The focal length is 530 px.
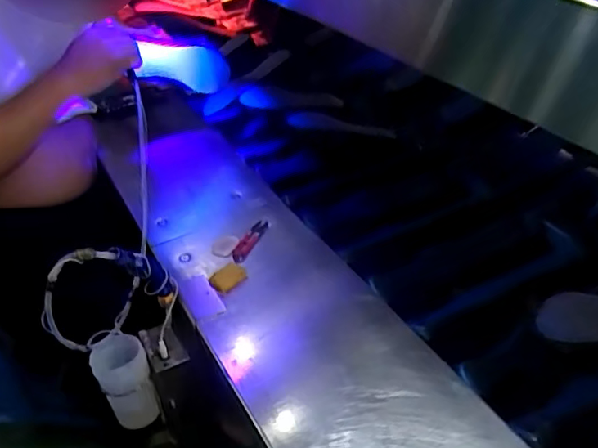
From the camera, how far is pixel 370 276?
83.8 cm

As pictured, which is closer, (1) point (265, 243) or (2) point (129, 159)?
(1) point (265, 243)

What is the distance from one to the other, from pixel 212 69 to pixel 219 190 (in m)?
0.262

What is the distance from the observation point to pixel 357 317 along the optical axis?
0.722 metres

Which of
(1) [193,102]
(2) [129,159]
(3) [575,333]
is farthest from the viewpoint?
(1) [193,102]

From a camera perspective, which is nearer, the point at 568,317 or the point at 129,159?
the point at 568,317

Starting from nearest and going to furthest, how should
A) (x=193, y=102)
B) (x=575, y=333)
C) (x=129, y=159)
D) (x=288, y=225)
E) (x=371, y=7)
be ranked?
1. (x=575, y=333)
2. (x=371, y=7)
3. (x=288, y=225)
4. (x=129, y=159)
5. (x=193, y=102)

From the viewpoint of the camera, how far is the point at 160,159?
101.4 centimetres

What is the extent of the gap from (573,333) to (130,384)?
0.570m

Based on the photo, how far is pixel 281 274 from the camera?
0.793 m

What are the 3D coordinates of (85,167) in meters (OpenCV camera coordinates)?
(-0.430, -0.114, 1.074)

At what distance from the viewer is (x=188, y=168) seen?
102.7cm

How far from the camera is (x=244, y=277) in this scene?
784 millimetres

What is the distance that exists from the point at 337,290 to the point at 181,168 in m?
0.428

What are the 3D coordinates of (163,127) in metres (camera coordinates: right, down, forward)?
(-0.348, -0.245, 1.375)

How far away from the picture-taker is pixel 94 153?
1.080 meters

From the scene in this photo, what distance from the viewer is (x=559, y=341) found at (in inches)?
23.50

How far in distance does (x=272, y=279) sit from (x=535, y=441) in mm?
396

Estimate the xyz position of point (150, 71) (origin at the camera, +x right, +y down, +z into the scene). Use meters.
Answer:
(-0.272, -0.277, 0.985)

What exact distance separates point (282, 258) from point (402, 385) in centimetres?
28.4

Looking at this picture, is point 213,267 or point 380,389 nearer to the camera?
point 380,389

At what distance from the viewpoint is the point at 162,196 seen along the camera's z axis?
95.6cm

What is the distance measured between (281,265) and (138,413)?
299 mm
